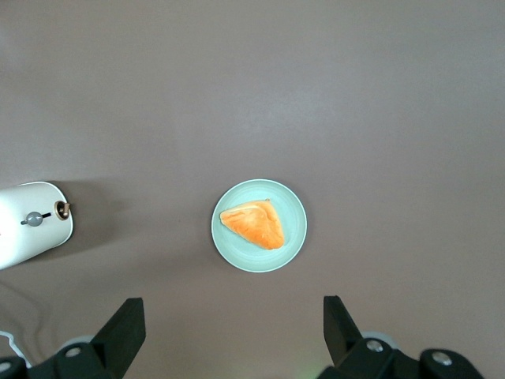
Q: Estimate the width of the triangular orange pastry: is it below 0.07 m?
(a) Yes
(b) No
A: b
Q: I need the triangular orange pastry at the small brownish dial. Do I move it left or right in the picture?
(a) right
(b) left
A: b
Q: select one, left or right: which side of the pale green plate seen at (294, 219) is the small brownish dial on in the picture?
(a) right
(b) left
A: b
